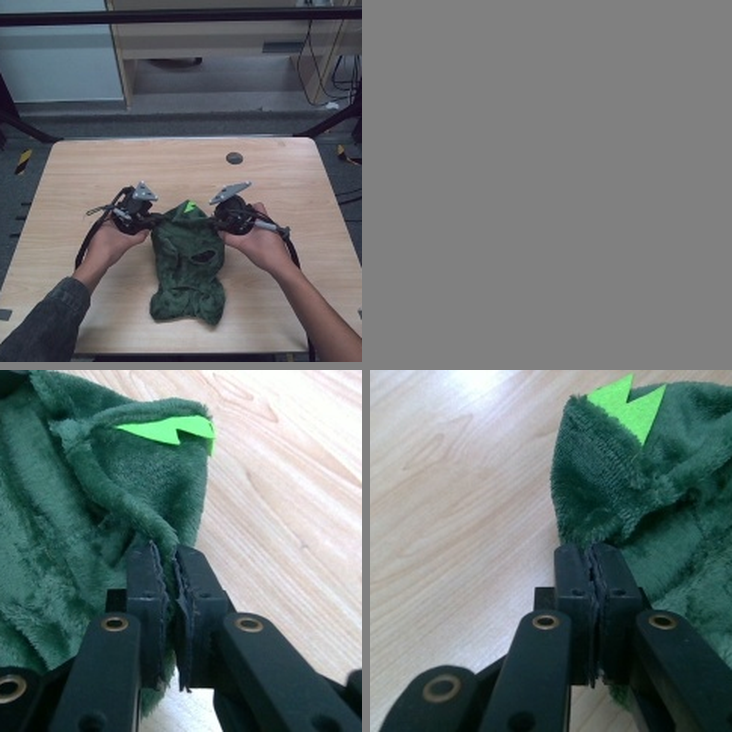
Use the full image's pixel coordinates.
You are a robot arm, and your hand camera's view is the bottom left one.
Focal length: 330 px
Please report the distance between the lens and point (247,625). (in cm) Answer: Depth: 7.3 centimeters.
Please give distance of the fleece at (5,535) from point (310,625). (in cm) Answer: Approximately 15.7 centimeters.
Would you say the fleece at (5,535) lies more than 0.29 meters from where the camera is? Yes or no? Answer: No.
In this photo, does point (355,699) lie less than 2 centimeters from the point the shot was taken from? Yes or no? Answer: No.
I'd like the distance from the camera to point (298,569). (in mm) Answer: About 196 millimeters.
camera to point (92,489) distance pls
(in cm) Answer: 9.7 centimeters from the camera.
